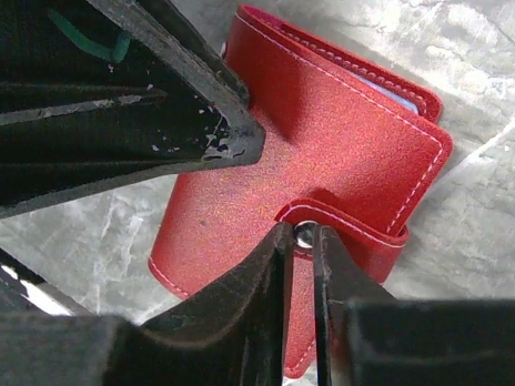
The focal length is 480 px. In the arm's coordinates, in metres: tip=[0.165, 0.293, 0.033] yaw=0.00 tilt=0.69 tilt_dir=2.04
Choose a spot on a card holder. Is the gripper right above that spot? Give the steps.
Card holder: pixel (343, 172)
Going straight down, the gripper lands at: (330, 210)
Error right in the image ≈ 0.011 m
Error up in the image ≈ 0.020 m
Image right, in the arm's axes = (cos(yaw), sin(yaw)) = (cos(0.00), sin(0.00)) = (1.000, 0.000)
Image up, in the arm's axes = (-sin(yaw), cos(yaw)) = (0.000, 1.000)
Move = error right × image right + error up × image up = 0.011 × (1.000, 0.000) + 0.020 × (0.000, 1.000) = (0.011, 0.020) m
Goal = tip + move = (0.165, 0.293) + (0.011, 0.020) = (0.176, 0.313) m
Length of the move = √(0.011² + 0.020²) = 0.023 m
Lined up (within 0.02 m)? 0.023 ≥ 0.02, so no
